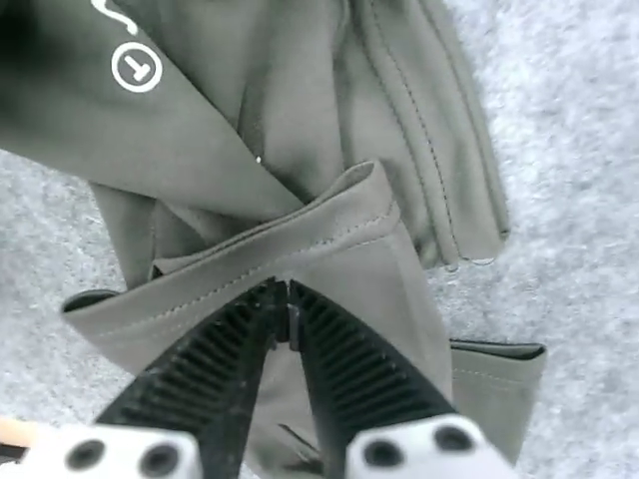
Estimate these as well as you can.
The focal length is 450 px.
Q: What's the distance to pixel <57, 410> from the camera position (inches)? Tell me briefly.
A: Measured from the camera, pixel <57, 410> is 8.6 inches away.
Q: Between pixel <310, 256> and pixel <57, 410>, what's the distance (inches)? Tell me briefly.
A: The actual distance between pixel <310, 256> and pixel <57, 410> is close to 6.4 inches.
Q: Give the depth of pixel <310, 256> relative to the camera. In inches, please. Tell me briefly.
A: From the viewpoint of this photo, pixel <310, 256> is 5.6 inches away.
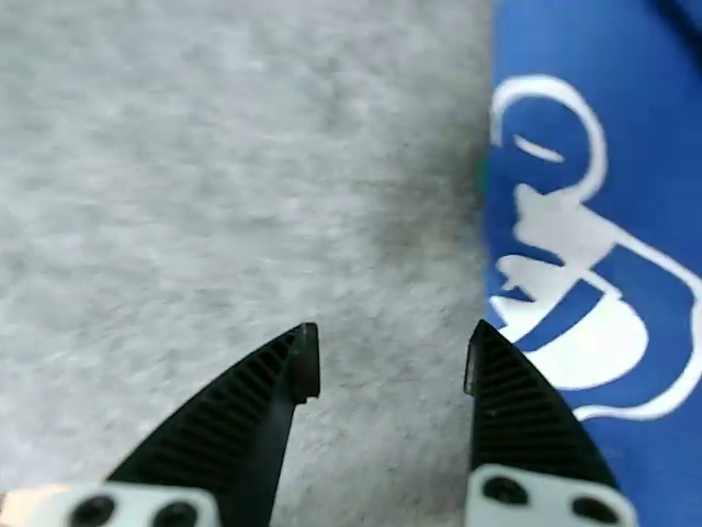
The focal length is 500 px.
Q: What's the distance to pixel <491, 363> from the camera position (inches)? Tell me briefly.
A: Measured from the camera, pixel <491, 363> is 4.3 inches away.
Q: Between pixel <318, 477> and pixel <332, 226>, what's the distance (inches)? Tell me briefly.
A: The actual distance between pixel <318, 477> and pixel <332, 226> is close to 4.6 inches.
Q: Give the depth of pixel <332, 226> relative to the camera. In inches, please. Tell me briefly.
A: From the viewpoint of this photo, pixel <332, 226> is 5.3 inches away.
